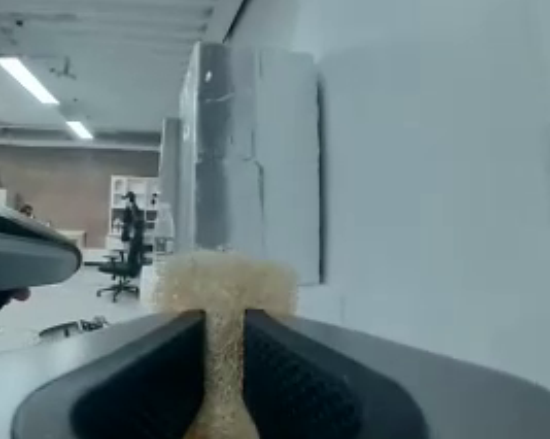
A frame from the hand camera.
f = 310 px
(1) So how much further back is the point at (1,182) than the sponge at (219,396), then? Answer in inches. Leave out the unit.
Solution: 164.2
(2) Now find how far the sponge at (219,396) is from the point at (1,182). Answer in inches. Leave out the unit.
Solution: 252.4
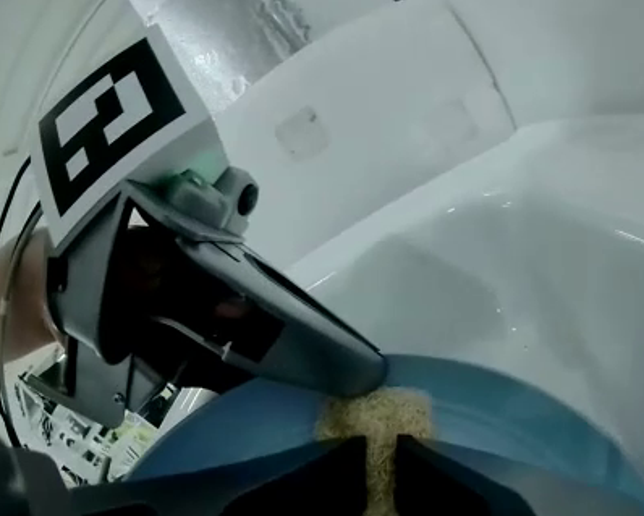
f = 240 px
(3) Now find how far the point at (440,222) is from the point at (442,126). Answer in inches. Leave out the unit.
Solution: 7.5
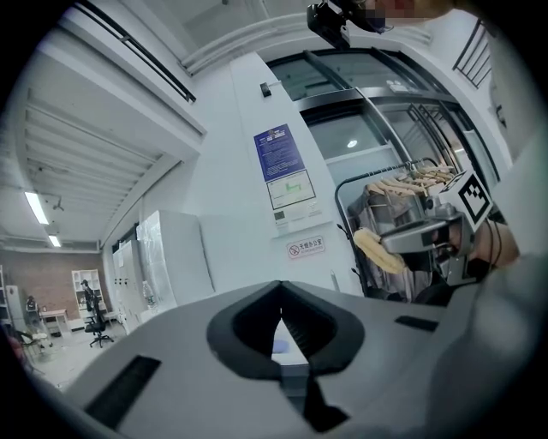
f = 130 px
(4) Now find how far the sponge at (376,249) is from the point at (207,188). Answer in inches. Leave out the unit.
Solution: 48.7
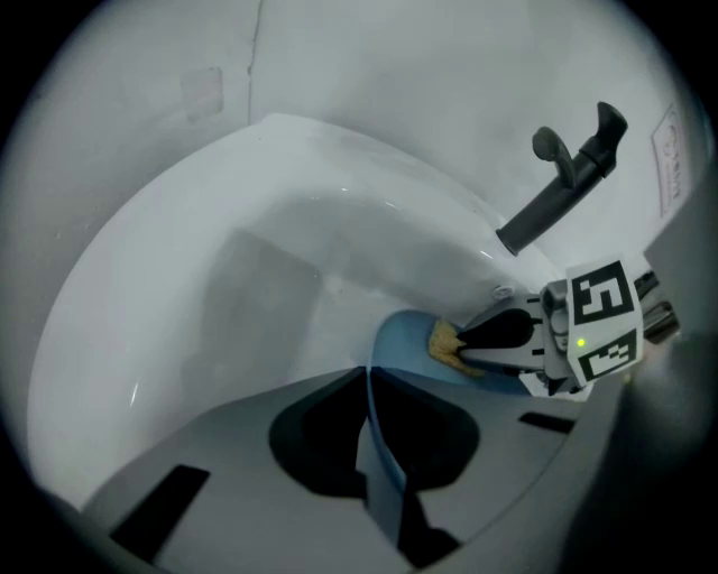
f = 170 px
(5) Now find how far the point at (472,362) is from the point at (298,213). Answer in inches. Leave out the unit.
Solution: 9.3
